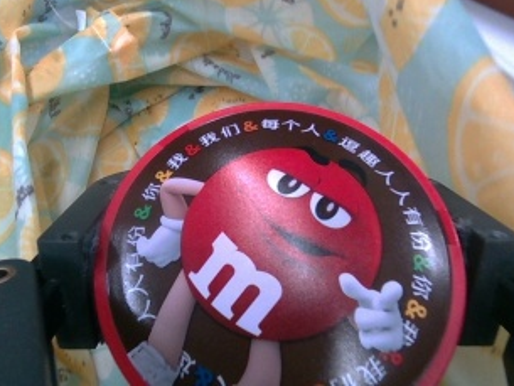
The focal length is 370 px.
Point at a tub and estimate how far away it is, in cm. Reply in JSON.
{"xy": [282, 251], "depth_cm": 6.9}
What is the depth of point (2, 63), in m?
0.158
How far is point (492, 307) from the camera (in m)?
0.071
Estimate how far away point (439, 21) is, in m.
0.089
